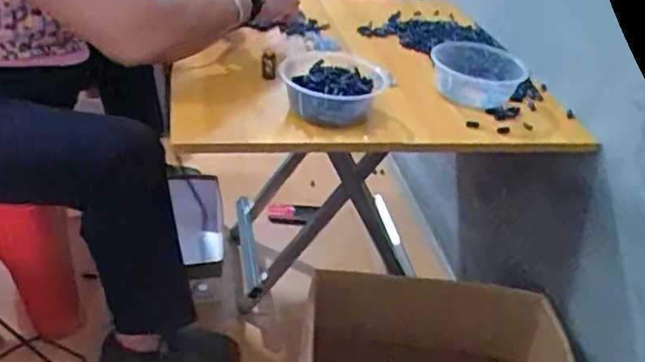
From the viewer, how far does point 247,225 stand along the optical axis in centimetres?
141.0

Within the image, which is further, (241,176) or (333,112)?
(241,176)

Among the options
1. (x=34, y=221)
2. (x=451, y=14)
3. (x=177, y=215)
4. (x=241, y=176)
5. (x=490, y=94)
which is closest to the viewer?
(x=490, y=94)

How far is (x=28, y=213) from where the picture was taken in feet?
3.344

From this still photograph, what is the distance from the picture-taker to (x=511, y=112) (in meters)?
0.893

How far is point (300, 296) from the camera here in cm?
122.7

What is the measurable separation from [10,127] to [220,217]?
57.6 centimetres

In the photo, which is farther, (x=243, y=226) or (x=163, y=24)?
(x=243, y=226)

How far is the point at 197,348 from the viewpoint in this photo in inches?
42.70

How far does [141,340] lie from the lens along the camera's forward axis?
106.7 centimetres

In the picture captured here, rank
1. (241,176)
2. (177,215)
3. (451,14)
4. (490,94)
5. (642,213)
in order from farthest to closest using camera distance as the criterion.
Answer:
(241,176) > (177,215) > (451,14) > (490,94) > (642,213)

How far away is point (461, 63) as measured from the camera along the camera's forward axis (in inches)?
39.28

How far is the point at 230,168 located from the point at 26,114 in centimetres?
72.2

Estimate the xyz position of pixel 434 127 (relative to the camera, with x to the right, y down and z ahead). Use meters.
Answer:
(0.158, -0.076, 0.854)

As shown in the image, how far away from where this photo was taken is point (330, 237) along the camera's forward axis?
1711 millimetres

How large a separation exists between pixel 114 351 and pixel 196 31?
57.2 cm

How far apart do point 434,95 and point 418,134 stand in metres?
0.128

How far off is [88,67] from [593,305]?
0.832m

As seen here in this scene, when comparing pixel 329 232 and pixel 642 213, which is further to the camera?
pixel 329 232

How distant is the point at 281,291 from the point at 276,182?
259 mm

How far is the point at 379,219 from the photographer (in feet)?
4.840

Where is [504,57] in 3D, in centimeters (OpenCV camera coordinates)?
(30.4, -20.7, 101.5)

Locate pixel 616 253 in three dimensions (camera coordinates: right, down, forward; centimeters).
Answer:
(41.2, 10.1, 84.9)
